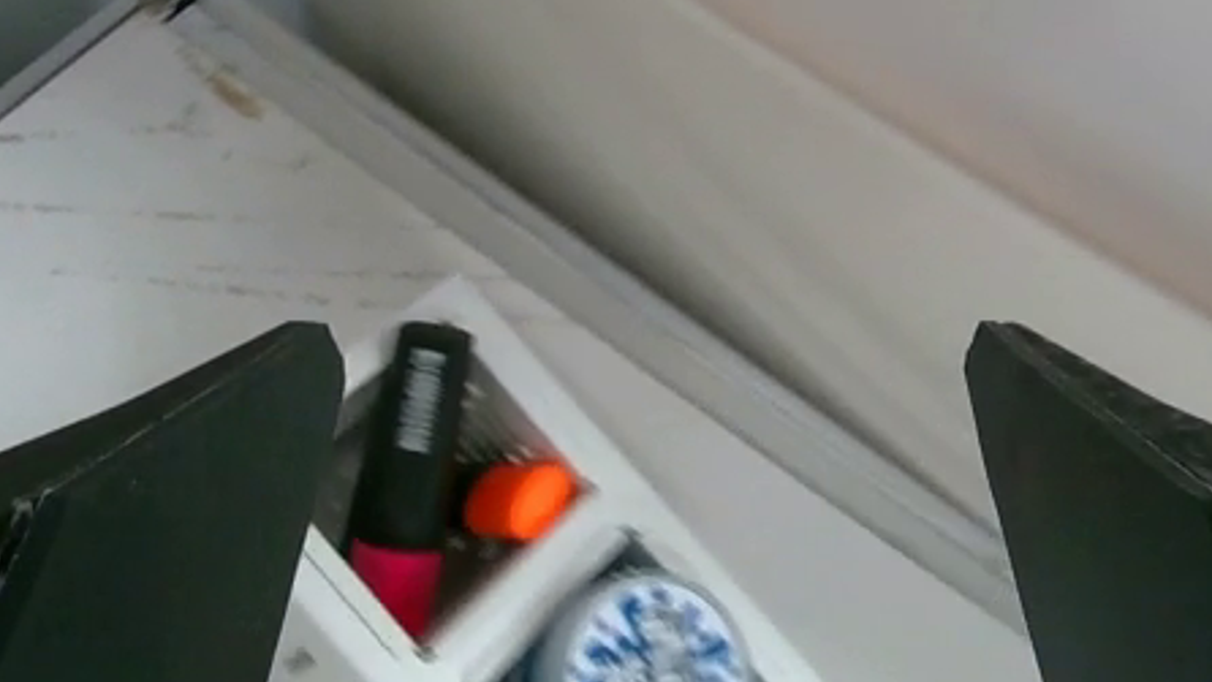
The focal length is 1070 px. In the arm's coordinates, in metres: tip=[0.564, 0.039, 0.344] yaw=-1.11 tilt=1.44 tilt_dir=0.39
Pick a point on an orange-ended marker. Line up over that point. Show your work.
Orange-ended marker: at (517, 504)
Going straight down, the gripper lands at: (356, 599)
Gap right in the picture ≈ 0.047 m
Gap up in the picture ≈ 0.035 m
Picture right, in the arm's axes = (cos(yaw), sin(yaw)) = (cos(-1.11), sin(-1.11)) = (0.445, -0.896)
Picture up, in the arm's axes = (-sin(yaw), cos(yaw)) = (0.896, 0.445)
Move = gap right · picture right + gap up · picture up = 0.047 · (0.445, -0.896) + 0.035 · (0.896, 0.445) = (0.052, -0.027) m
Target = tip + move = (0.564, 0.039) + (0.052, -0.027) = (0.616, 0.012) m
Length of the move = √(0.052² + (-0.027)²) = 0.059 m
Already lined up (within 0.02 m)? 0.059 ≥ 0.02, so no
